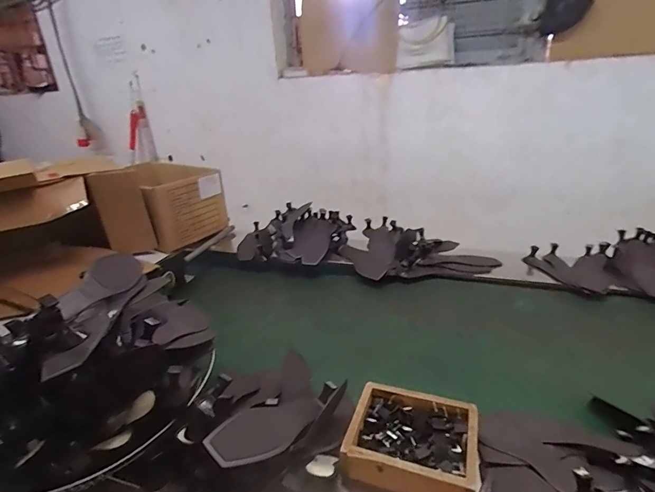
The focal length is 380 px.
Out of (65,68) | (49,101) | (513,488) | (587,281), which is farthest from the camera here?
(49,101)

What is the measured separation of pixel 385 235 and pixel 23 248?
3.735 ft

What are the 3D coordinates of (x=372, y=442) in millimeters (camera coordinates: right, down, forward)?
(70, 302, 589)

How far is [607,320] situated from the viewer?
80.5 cm

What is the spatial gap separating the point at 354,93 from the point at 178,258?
1231 mm

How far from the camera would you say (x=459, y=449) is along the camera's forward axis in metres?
0.555

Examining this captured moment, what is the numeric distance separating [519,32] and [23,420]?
206.9cm

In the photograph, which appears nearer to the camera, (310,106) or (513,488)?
(513,488)

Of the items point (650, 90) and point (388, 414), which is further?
point (650, 90)

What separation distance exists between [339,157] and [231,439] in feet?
5.760

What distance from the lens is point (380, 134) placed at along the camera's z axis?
200.4cm

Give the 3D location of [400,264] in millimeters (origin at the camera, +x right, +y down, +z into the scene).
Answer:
(216, 55, 1133)

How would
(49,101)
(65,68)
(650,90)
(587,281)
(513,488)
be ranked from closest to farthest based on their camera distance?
(513,488), (587,281), (650,90), (65,68), (49,101)

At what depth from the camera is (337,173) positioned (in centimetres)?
210.9

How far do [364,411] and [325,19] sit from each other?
1.826m

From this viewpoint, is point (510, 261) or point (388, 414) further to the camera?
point (510, 261)

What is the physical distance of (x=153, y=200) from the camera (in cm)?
123.4

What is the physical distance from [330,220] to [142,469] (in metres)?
0.905

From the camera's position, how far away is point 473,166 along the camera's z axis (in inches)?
73.54

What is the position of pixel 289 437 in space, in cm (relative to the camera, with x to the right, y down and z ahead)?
(-5.3, 27.0, 53.9)

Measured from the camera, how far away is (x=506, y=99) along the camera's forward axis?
177.0 centimetres

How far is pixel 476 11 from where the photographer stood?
1.672 metres

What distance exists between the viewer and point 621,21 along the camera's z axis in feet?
5.358
